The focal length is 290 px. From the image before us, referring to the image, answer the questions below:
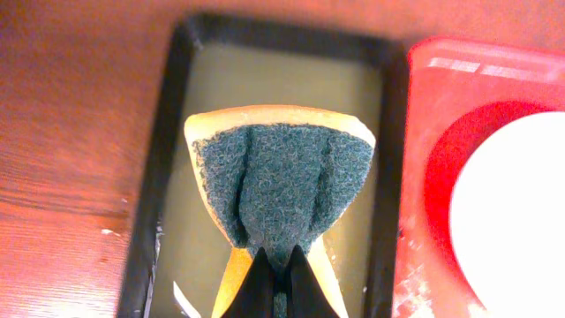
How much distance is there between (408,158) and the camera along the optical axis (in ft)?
0.834

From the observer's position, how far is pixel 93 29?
260 mm

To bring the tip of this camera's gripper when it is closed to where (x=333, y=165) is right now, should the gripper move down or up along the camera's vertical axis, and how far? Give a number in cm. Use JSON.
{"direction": "up", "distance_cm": 3.2}

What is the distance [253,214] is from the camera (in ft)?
0.281

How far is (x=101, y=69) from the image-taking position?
0.836 ft

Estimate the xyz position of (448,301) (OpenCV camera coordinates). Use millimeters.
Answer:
(139, 120, 239)

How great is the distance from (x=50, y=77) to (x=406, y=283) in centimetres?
35.8

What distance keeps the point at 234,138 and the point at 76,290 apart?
0.241m

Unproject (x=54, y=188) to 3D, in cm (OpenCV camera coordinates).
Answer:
(-19.4, 2.4, 24.0)

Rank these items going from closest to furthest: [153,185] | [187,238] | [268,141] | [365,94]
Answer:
[268,141] < [153,185] < [187,238] < [365,94]

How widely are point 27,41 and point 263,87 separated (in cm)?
21.7

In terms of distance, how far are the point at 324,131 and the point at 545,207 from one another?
280 millimetres

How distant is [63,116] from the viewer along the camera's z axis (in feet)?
0.813

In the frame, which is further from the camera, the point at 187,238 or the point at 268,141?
the point at 187,238

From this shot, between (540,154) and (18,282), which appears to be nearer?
(18,282)

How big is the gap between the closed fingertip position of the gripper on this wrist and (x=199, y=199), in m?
0.162

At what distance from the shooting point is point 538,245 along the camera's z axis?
0.247m

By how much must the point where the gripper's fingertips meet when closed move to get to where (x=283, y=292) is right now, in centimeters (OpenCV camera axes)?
(0.1, -0.2, -2.7)

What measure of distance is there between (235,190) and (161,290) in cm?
19.3

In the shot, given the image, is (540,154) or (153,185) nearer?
(153,185)

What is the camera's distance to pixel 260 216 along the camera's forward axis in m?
0.086

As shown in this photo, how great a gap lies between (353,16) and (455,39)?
0.096 metres

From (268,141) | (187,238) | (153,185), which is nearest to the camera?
(268,141)

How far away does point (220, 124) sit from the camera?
0.083 meters

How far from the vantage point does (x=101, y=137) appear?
247 mm

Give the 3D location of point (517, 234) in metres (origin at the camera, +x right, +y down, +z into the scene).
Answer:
(0.204, 0.065, 0.248)

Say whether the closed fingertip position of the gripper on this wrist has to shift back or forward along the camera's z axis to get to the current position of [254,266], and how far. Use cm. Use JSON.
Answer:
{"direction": "back", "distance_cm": 1.9}
